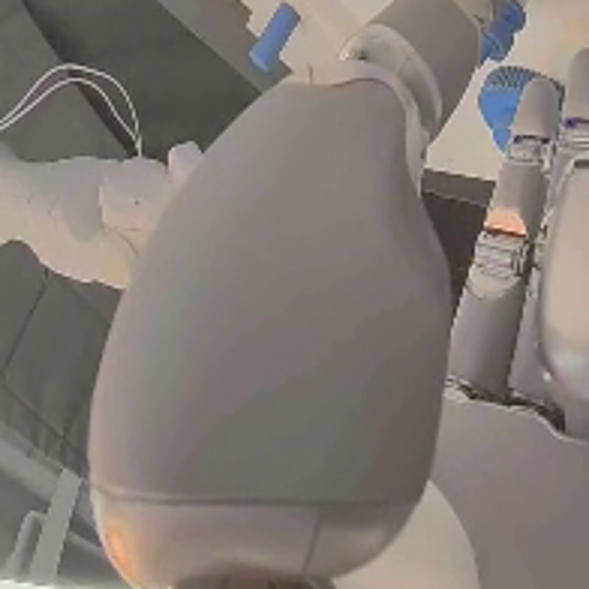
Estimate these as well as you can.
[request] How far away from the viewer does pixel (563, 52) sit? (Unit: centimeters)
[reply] approximately 12.0 cm
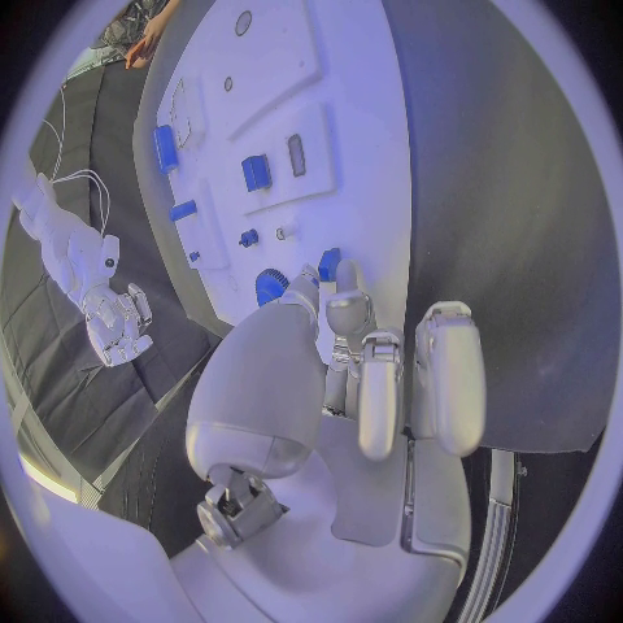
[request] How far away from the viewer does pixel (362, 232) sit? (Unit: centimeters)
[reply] approximately 12.2 cm
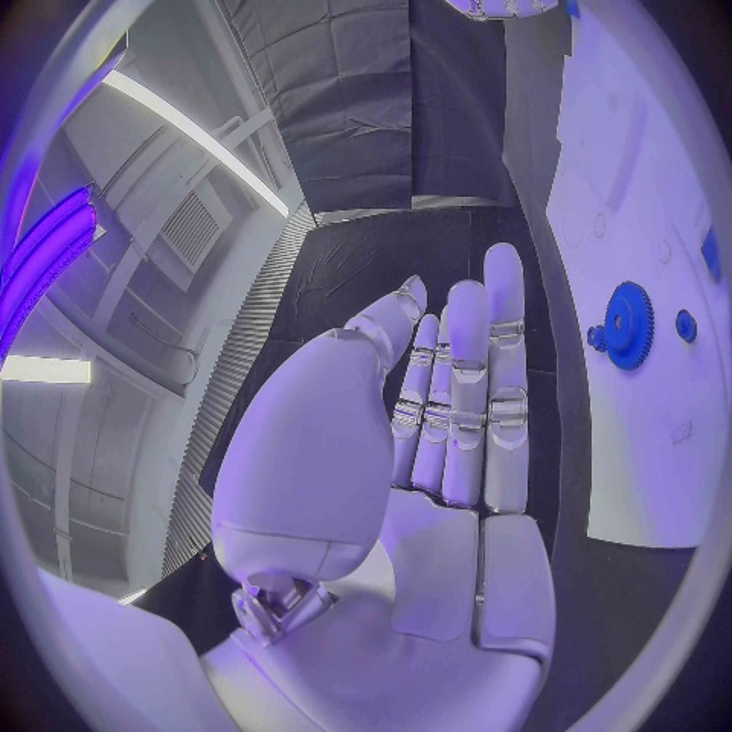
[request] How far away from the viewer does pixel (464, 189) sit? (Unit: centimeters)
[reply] approximately 95.9 cm
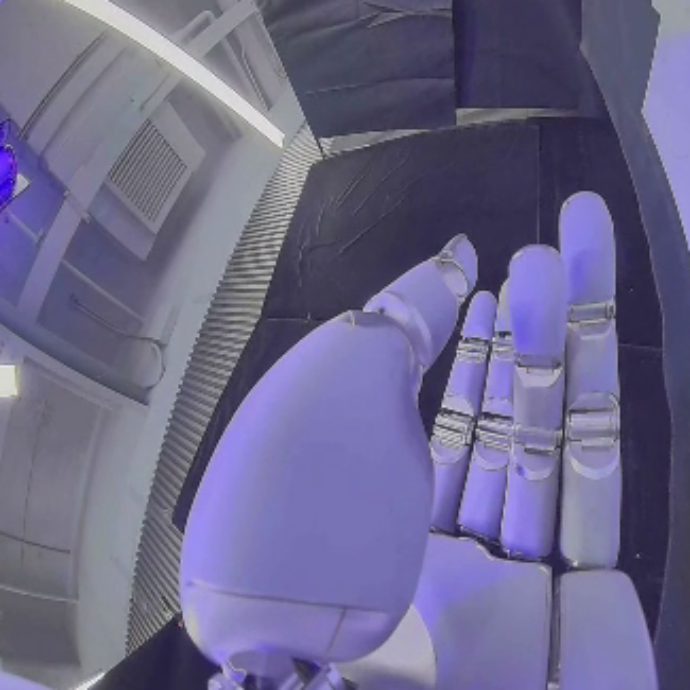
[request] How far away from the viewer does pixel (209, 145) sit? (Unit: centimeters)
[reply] approximately 203.3 cm
